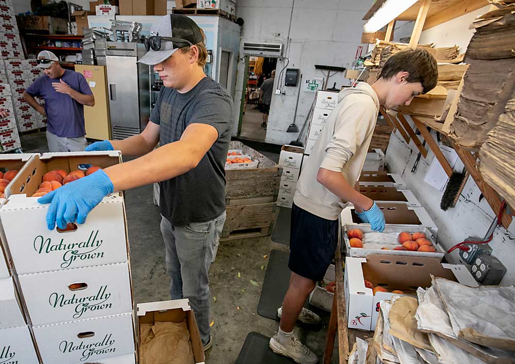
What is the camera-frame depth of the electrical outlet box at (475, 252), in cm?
162.8
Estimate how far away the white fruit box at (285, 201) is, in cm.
432.0
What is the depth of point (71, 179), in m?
1.15
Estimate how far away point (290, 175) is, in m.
4.06
